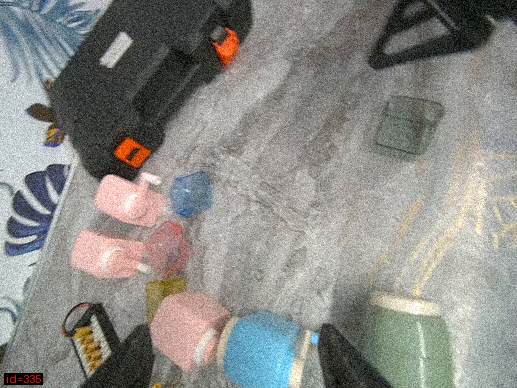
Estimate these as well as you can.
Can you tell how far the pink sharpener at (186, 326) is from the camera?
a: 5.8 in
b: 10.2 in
b: 10.2 in
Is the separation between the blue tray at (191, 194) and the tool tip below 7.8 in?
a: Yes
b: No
b: No
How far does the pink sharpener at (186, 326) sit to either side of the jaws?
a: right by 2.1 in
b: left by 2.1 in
b: left by 2.1 in
